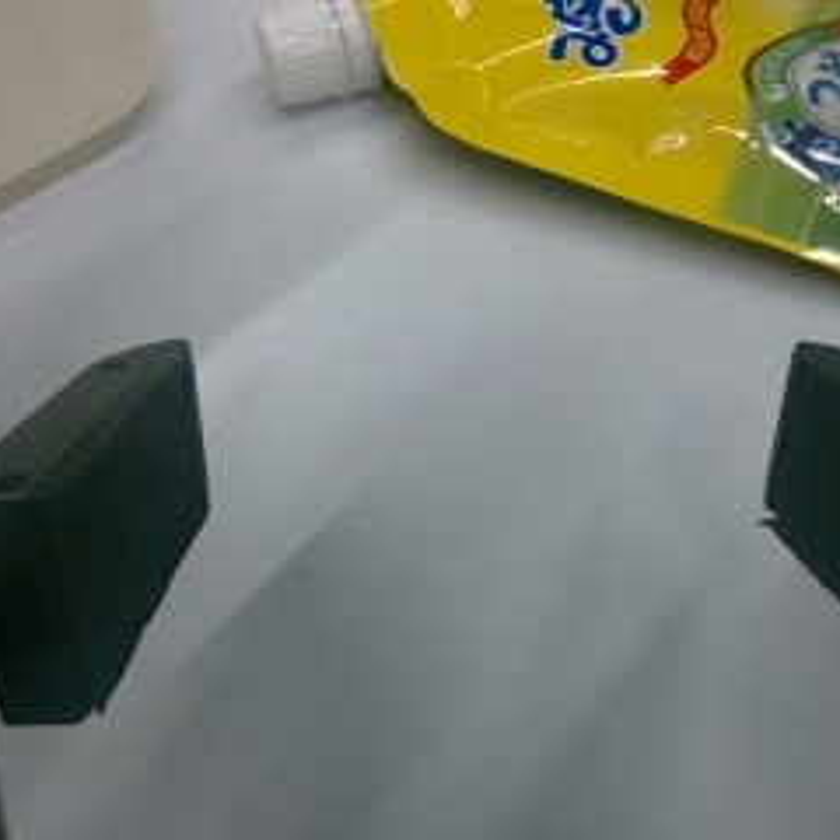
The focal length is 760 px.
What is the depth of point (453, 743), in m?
0.101
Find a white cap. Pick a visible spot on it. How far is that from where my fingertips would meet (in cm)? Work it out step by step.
Where the fingertips would meet: pixel (474, 387), depth ≈ 10.8 cm
White cap: pixel (320, 50), depth ≈ 15.6 cm
Ahead = object depth - fingertip depth = 15.6 - 10.8 = 4.8 cm
Right of the fingertips ≈ -3.0 cm
Down from the fingertips ≈ -7.1 cm
Total distance = √(ahead² + right² + down²) = √(4.8² + (-3.0)² + (-7.1)²) = 9.1 cm
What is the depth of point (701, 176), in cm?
14.3
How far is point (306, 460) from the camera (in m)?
0.123
